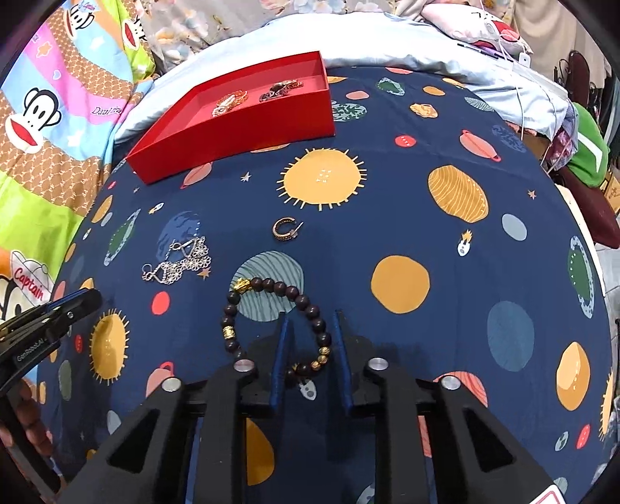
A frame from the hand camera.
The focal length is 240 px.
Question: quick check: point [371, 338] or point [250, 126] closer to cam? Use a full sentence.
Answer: Checking point [371, 338] against point [250, 126], the one with less depth is point [371, 338].

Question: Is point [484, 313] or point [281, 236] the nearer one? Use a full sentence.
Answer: Of point [484, 313] and point [281, 236], the camera is closer to point [484, 313].

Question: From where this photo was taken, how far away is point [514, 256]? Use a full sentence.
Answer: Along the camera's viewing axis, point [514, 256] is 12.0 centimeters out.

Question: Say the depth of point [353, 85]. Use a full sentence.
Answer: The camera sees point [353, 85] at a depth of 27.7 centimeters.

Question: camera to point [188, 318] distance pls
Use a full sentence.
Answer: The camera is separated from point [188, 318] by 14.4 centimeters.

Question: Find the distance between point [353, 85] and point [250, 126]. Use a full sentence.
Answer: The real-world distance between point [353, 85] and point [250, 126] is approximately 19.4 centimeters.

